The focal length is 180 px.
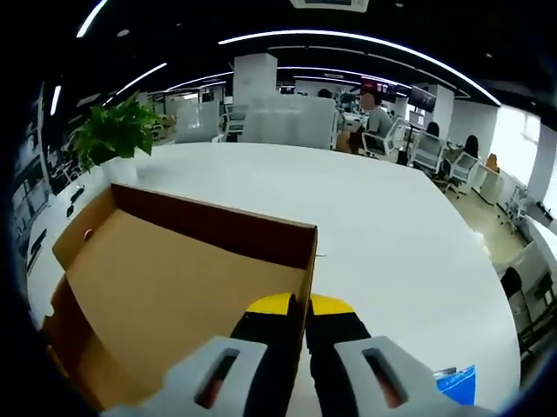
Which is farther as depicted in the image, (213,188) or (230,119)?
(230,119)

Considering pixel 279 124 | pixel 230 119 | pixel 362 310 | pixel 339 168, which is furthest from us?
pixel 230 119

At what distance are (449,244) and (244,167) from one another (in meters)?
0.623

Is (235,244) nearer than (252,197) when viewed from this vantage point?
Yes

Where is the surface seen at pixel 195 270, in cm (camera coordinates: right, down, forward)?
(-8.8, 5.3, 14.1)

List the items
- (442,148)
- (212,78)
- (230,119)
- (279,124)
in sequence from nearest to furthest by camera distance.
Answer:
(279,124) < (442,148) < (230,119) < (212,78)

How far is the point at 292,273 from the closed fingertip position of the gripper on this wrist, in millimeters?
23

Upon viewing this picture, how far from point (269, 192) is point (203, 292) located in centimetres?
33.0

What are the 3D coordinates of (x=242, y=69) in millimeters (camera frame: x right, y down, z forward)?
(-1417, -3932, 3762)

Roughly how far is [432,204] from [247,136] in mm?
872

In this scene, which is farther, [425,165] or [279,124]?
[425,165]

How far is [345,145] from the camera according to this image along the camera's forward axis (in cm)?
236.5

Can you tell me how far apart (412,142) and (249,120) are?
9.222 feet

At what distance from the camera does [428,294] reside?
20.9 centimetres

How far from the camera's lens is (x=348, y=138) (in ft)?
7.531

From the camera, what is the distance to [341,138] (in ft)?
7.707

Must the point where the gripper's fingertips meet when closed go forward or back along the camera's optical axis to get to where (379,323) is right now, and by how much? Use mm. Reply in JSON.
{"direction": "forward", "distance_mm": 56}

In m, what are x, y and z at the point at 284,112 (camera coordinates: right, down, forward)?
(-0.048, -0.491, 0.811)

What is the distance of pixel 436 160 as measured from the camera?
6.701 feet

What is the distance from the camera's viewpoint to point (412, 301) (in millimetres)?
204

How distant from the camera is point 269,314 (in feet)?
0.259

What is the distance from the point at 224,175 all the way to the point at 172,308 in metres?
0.457

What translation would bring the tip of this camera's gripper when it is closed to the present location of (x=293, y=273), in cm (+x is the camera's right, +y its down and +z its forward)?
(-1.1, -0.4, 1.9)

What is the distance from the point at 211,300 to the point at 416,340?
0.247 meters

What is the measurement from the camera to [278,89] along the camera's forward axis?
4.480 metres

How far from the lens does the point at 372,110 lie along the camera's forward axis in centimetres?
189.4

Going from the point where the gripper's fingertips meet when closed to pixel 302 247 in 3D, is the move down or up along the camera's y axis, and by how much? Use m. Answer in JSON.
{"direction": "up", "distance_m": 0.028}
